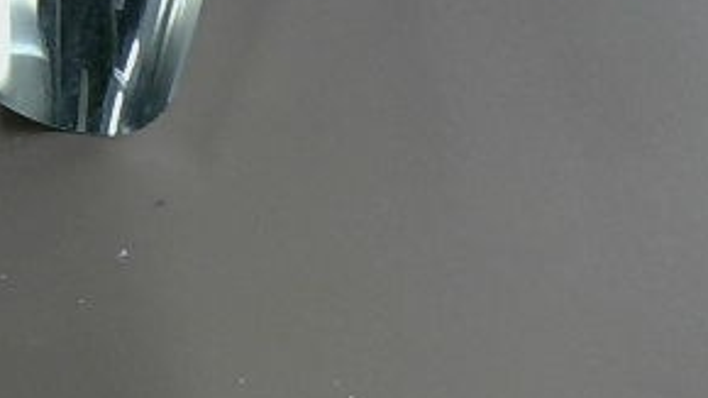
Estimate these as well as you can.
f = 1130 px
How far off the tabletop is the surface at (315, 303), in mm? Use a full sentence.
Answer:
Relative to the tabletop, the height of the surface at (315, 303) is 0 millimetres.
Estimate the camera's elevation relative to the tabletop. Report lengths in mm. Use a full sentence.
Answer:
The camera is 371 millimetres above the tabletop.
